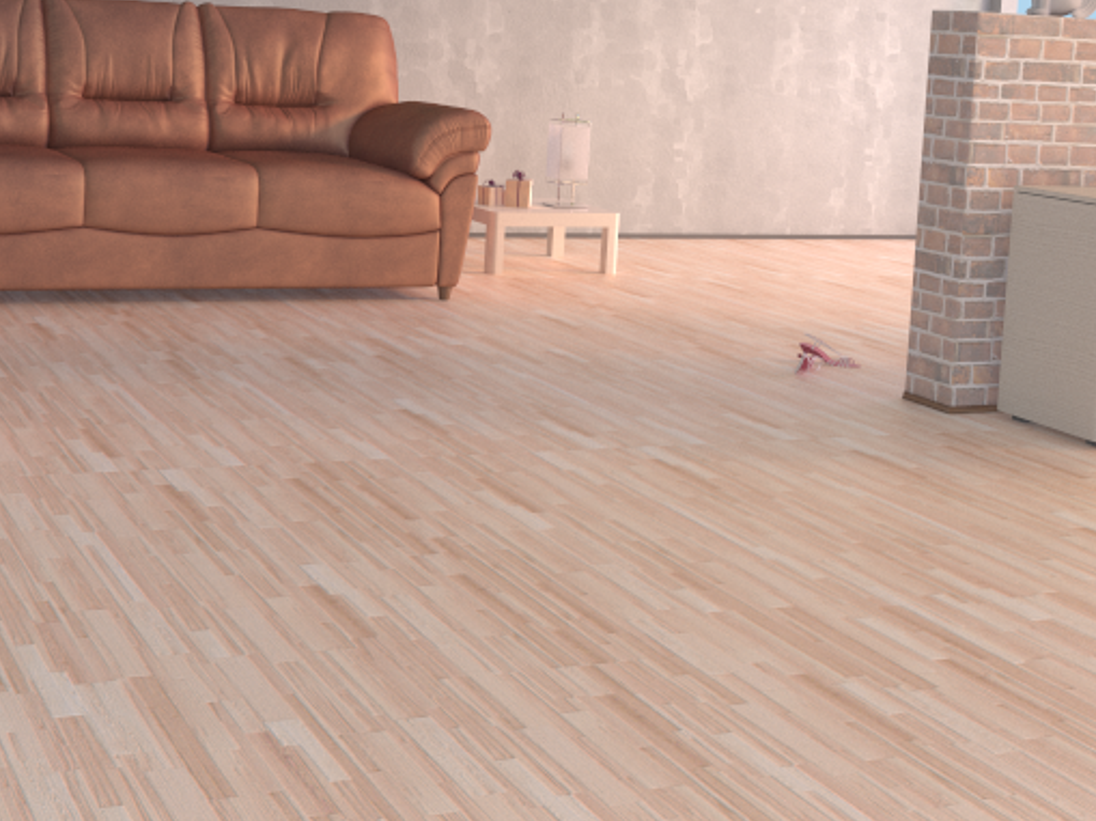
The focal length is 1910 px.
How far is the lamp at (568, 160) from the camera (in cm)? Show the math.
Opposite edges: (563, 116), (558, 204)
True size ≈ 34.9 cm
Size in the image = √((563 - 558)² + (204 - 116)²) = 88 px
Distance from the camera = focal length · true size / size in the image = 1910 · 34.9 / 88 = 757.5 cm
